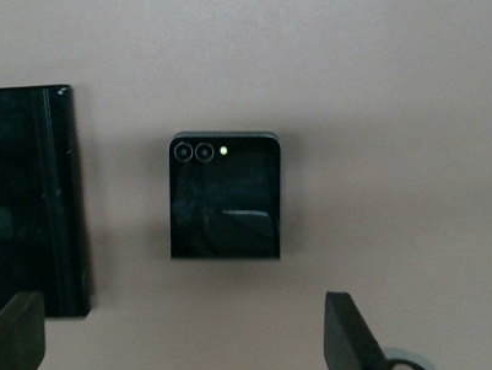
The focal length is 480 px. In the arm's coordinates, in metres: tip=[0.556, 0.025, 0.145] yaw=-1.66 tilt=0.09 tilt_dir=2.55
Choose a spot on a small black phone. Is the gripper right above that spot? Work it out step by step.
Small black phone: at (225, 199)
Where the gripper would land: (207, 186)
Gap right in the picture ≈ 0.011 m
Gap up in the picture ≈ -0.008 m
Picture right, in the arm's axes = (cos(yaw), sin(yaw)) = (cos(-1.66), sin(-1.66)) = (-0.089, -0.996)
Picture up, in the arm's axes = (-sin(yaw), cos(yaw)) = (0.996, -0.089)
Move = gap right × picture right + gap up × picture up = 0.011 × (-0.089, -0.996) + (-0.008) × (0.996, -0.089) = (-0.009, -0.010) m
Target = tip + move = (0.556, 0.025) + (-0.009, -0.010) = (0.547, 0.015) m
Length of the move = √((-0.009)² + (-0.010)²) = 0.013 m
Lined up (within 0.02 m)? 0.013 < 0.02, so yes
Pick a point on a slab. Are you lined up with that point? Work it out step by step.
Slab: at (26, 199)
Where the gripper would land: (207, 186)
Gap right in the picture ≈ -0.120 m
Gap up in the picture ≈ -0.010 m
Picture right, in the arm's axes = (cos(yaw), sin(yaw)) = (cos(-1.66), sin(-1.66)) = (-0.089, -0.996)
Picture up, in the arm's axes = (-sin(yaw), cos(yaw)) = (0.996, -0.089)
Move = gap right × picture right + gap up × picture up = -0.120 × (-0.089, -0.996) + (-0.010) × (0.996, -0.089) = (0.001, 0.120) m
Target = tip + move = (0.556, 0.025) + (0.001, 0.120) = (0.557, 0.145) m
Length of the move = √(0.001² + 0.120²) = 0.120 m
Lined up (within 0.02 m)? 0.120 ≥ 0.02, so no
